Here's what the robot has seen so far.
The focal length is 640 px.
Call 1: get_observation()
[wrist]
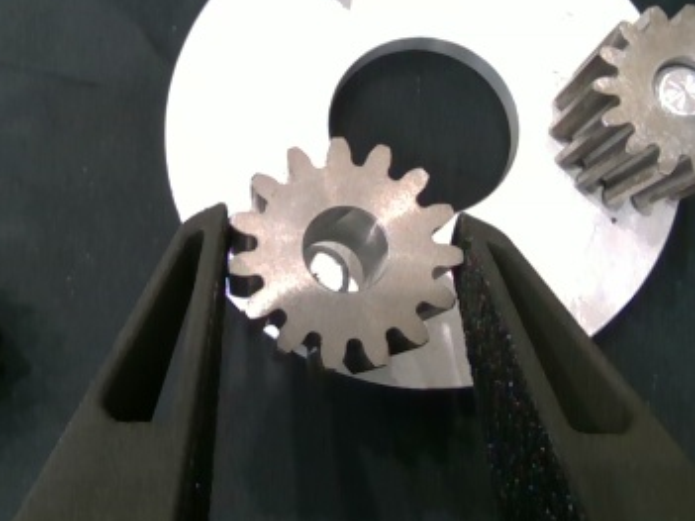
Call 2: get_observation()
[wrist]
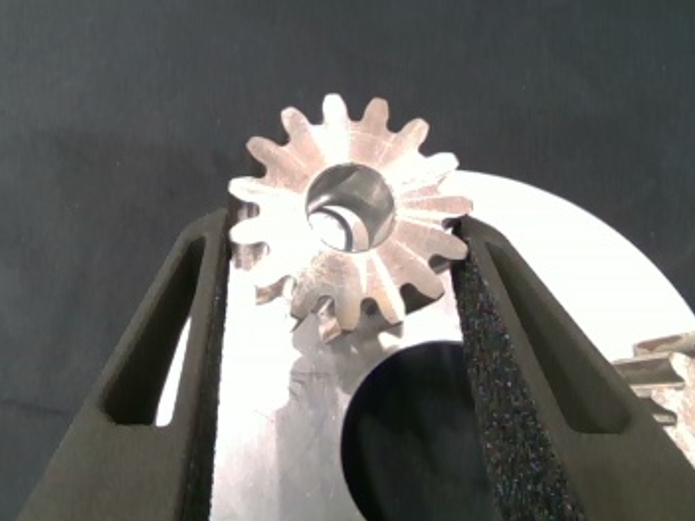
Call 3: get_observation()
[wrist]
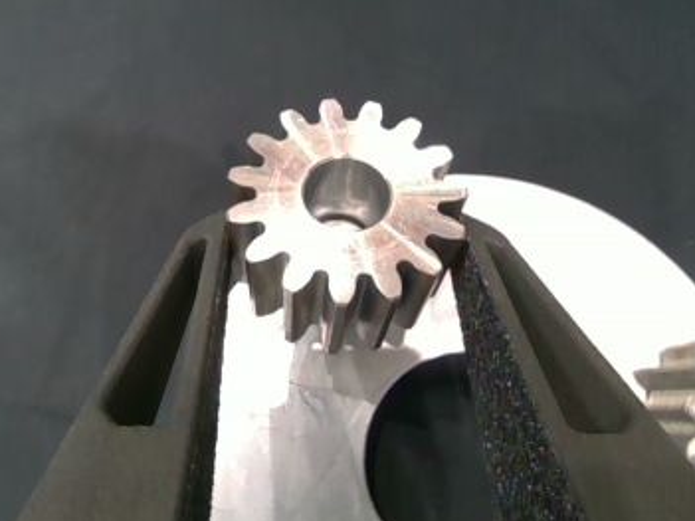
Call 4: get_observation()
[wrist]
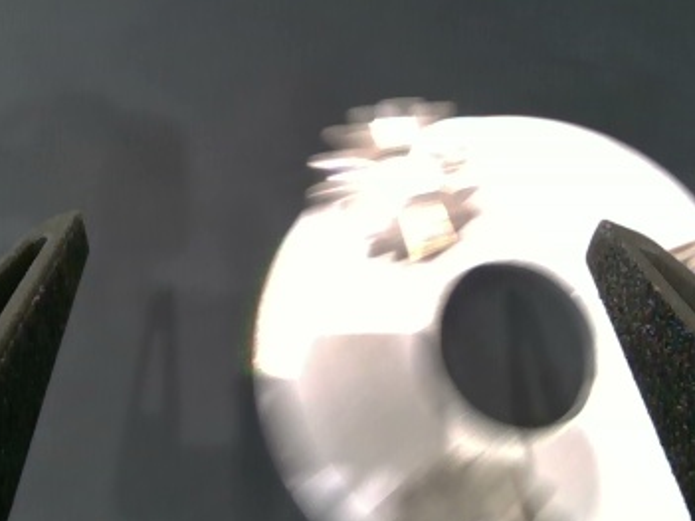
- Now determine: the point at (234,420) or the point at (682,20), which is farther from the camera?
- The point at (682,20)
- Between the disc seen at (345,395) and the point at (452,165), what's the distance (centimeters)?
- Roughly 7.5 centimeters
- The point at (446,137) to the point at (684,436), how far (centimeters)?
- Roughly 11.9 centimeters
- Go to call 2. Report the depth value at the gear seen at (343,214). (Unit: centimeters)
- Roughly 12.5 centimeters
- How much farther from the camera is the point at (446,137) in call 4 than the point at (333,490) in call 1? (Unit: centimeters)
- 3.4 centimeters
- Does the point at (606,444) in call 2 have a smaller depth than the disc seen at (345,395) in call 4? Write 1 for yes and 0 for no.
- 1
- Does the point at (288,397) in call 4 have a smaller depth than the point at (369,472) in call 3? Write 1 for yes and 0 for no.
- 0
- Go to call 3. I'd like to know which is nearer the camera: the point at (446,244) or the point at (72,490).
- The point at (72,490)
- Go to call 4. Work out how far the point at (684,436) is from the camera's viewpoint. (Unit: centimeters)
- Roughly 9.9 centimeters
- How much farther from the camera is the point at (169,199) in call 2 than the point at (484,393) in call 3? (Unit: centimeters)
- 6.3 centimeters
